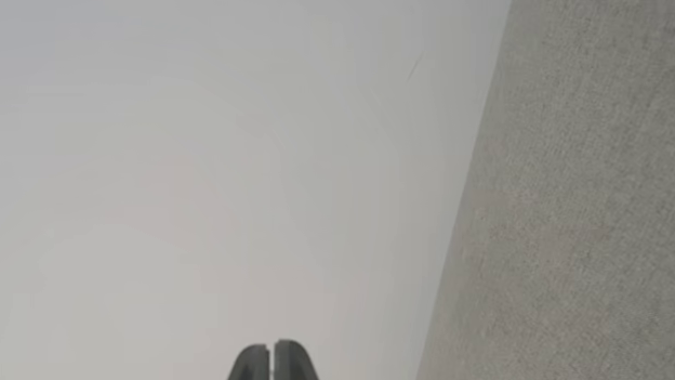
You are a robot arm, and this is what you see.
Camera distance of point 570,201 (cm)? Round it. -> 26 centimeters
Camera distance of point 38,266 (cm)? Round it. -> 59 centimeters
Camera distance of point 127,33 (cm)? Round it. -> 53 centimeters
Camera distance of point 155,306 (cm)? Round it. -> 63 centimeters
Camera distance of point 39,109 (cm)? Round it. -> 53 centimeters
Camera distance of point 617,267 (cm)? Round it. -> 22 centimeters
